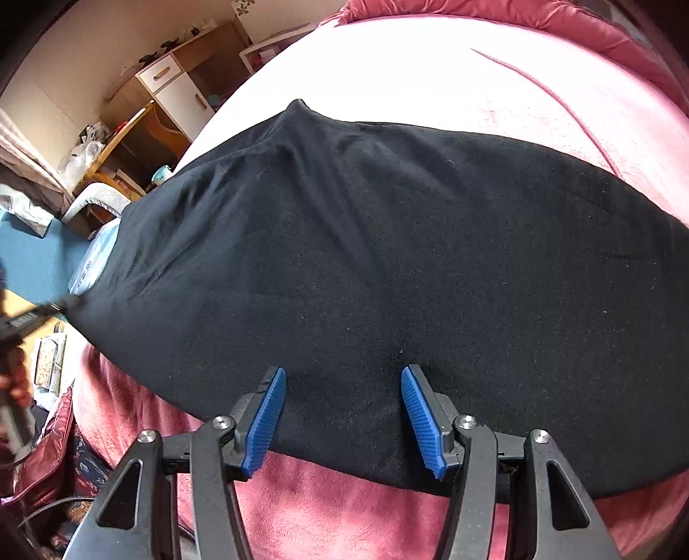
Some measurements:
(1) At what distance from the camera does pixel <390, 172> appear?
Solution: 15.1 centimetres
(2) Please tell me the depth of the pants seen at <366, 258> as seen from the camera. Write n/a for anything that's not in the picture.
Solution: 13.9 centimetres
